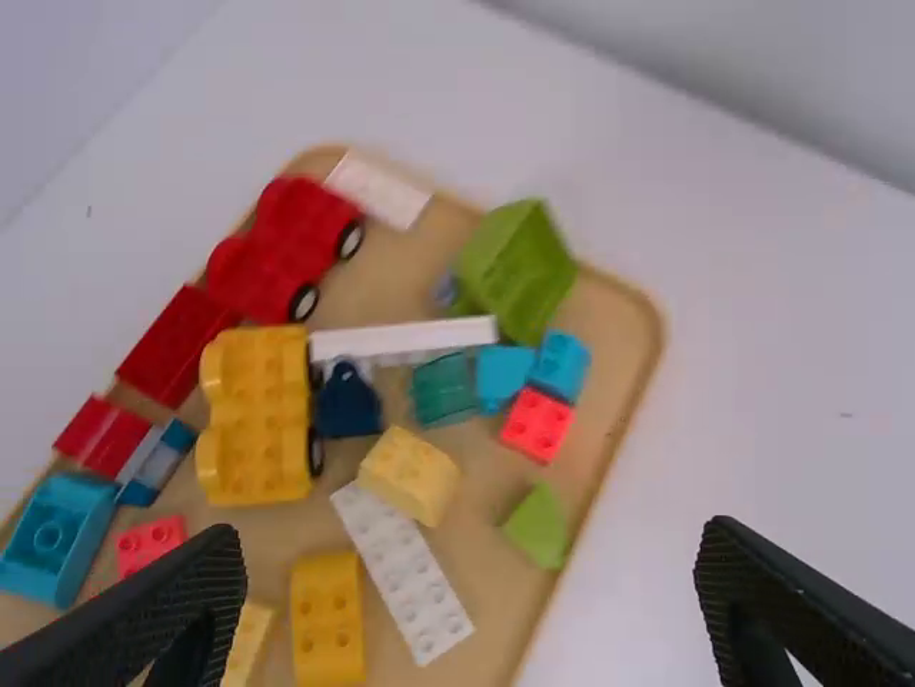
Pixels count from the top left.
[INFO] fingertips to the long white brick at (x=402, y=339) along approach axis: 0.201 m
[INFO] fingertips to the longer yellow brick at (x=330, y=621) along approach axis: 0.115 m
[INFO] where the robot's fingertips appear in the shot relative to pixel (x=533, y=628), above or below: Above
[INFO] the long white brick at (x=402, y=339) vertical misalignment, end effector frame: Down 0.055 m
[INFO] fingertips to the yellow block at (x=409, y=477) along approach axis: 0.157 m
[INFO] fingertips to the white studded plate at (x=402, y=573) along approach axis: 0.140 m
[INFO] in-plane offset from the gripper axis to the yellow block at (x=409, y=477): Left 0.031 m and down 0.111 m
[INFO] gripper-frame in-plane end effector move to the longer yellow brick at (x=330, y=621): Left 0.069 m and down 0.167 m
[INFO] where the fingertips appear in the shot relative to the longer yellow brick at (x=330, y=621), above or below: Above
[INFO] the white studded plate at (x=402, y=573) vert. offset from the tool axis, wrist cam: Down 0.161 m
